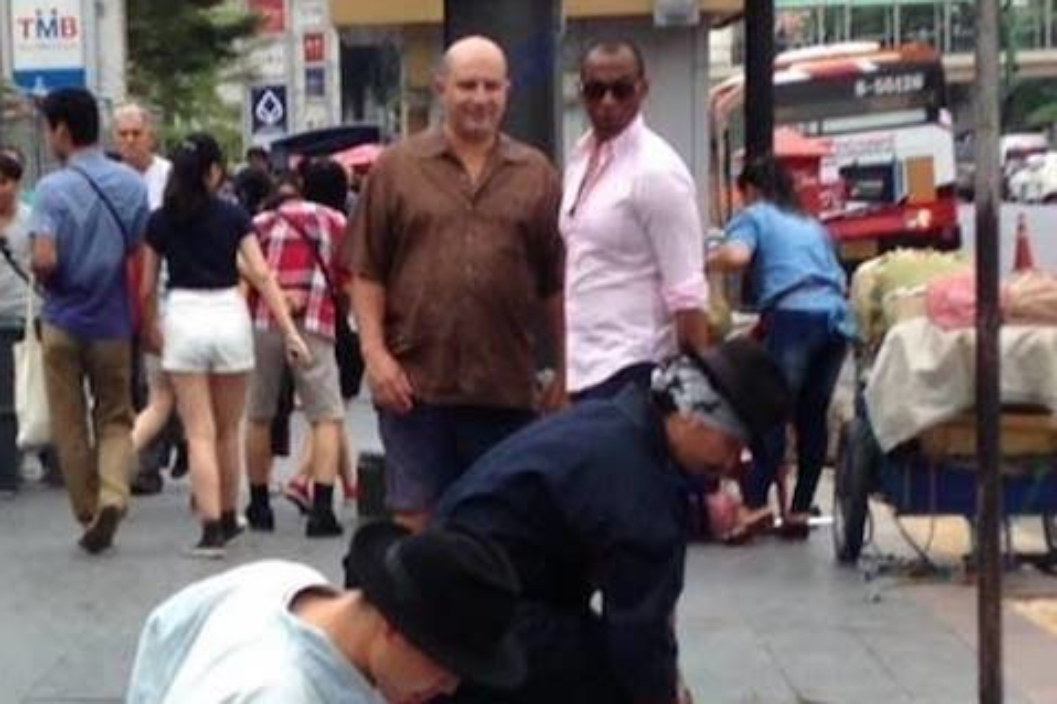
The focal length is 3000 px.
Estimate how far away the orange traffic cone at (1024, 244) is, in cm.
1444.9
